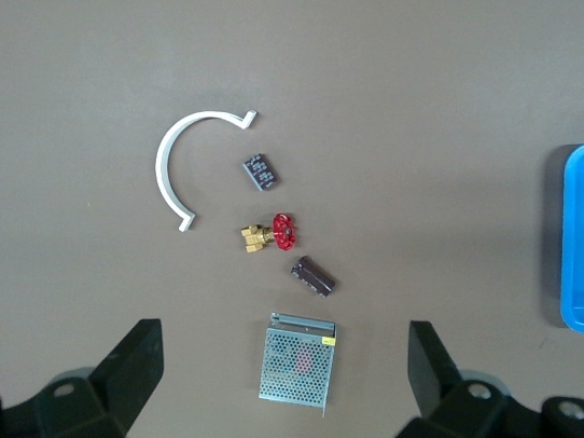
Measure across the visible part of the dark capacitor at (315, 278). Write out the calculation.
Real size ≈ 6.6 cm
Endpoints: (296, 262), (331, 291)
Size in pixels = √((331 - 296)² + (291 - 262)²) = 45 px
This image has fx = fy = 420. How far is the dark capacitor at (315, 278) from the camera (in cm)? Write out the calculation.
Distance = focal length × real size / size in pixels = 420 × 6.6 / 45 = 61.6 cm
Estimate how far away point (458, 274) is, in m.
0.606
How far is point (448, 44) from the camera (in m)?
0.570
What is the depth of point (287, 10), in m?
0.576
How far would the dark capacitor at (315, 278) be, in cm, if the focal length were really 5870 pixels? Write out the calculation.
Distance = focal length × real size / size in pixels = 5870 × 6.6 / 45 = 860.9 cm
